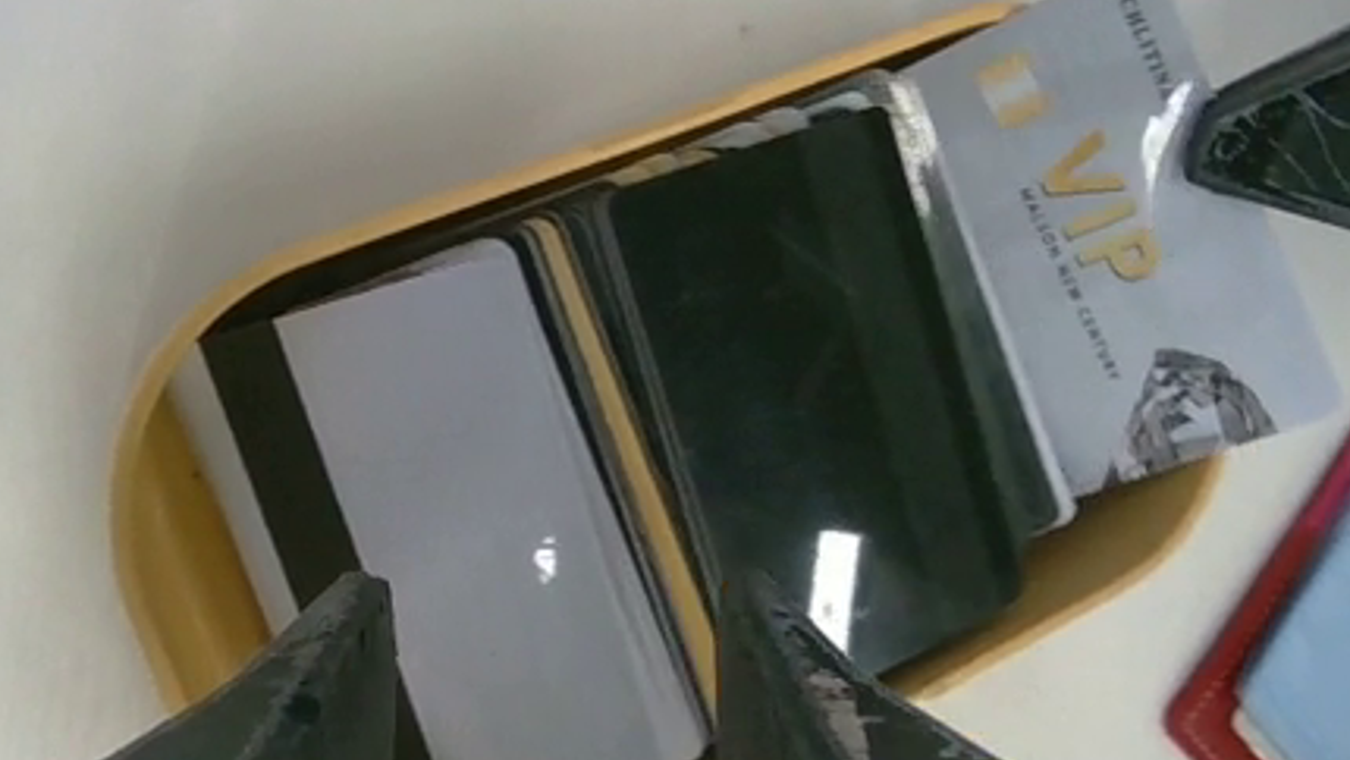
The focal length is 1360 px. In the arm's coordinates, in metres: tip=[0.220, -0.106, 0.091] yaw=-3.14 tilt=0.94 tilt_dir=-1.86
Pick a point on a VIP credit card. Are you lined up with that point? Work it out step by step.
VIP credit card: at (1100, 259)
Going straight down, the gripper lands at: (432, 566)
Gap right in the image ≈ 0.115 m
Gap up in the image ≈ 0.048 m
Image right, in the arm's axes = (cos(yaw), sin(yaw)) = (cos(-3.14), sin(-3.14)) = (-1.000, -0.002)
Image up, in the arm's axes = (-sin(yaw), cos(yaw)) = (0.002, -1.000)
Move = gap right × image right + gap up × image up = 0.115 × (-1.000, -0.002) + 0.048 × (0.002, -1.000) = (-0.115, -0.048) m
Target = tip + move = (0.220, -0.106) + (-0.115, -0.048) = (0.105, -0.154) m
Distance to move = √((-0.115)² + (-0.048)²) = 0.125 m
Lined up (within 0.02 m)? 0.125 ≥ 0.02, so no
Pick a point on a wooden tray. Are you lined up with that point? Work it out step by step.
Wooden tray: at (149, 541)
Going straight down, the gripper lands at: (432, 566)
Gap right in the image ≈ -0.038 m
Gap up in the image ≈ 0.005 m
Image right, in the arm's axes = (cos(yaw), sin(yaw)) = (cos(-3.14), sin(-3.14)) = (-1.000, -0.002)
Image up, in the arm's axes = (-sin(yaw), cos(yaw)) = (0.002, -1.000)
Move = gap right × image right + gap up × image up = -0.038 × (-1.000, -0.002) + 0.005 × (0.002, -1.000) = (0.038, -0.005) m
Target = tip + move = (0.220, -0.106) + (0.038, -0.005) = (0.258, -0.111) m
Distance to move = √(0.038² + (-0.005)²) = 0.038 m
Lined up (within 0.02 m)? 0.038 ≥ 0.02, so no
